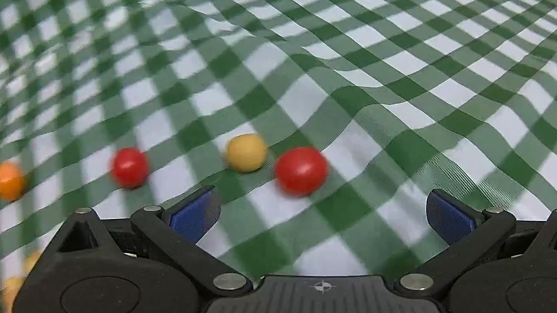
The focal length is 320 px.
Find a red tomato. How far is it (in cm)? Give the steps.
Location: (301, 168)
Edge pixels: (278, 183), (324, 158)
Apparent span = √((324 − 278)² + (183 − 158)²) = 52 px
Real span ≈ 3.1 cm
Distance from the camera = focal length × real span / apparent span = 320 × 3.1 / 52 = 19.1 cm
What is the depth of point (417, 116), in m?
0.224
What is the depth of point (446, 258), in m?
0.065
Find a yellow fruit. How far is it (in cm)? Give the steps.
Location: (245, 151)
Edge pixels: (246, 134), (246, 172)
Apparent span = 172 − 134 = 38 px
Real span ≈ 2.4 cm
Distance from the camera = focal length × real span / apparent span = 320 × 2.4 / 38 = 20.2 cm
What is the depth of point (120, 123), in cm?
24.0
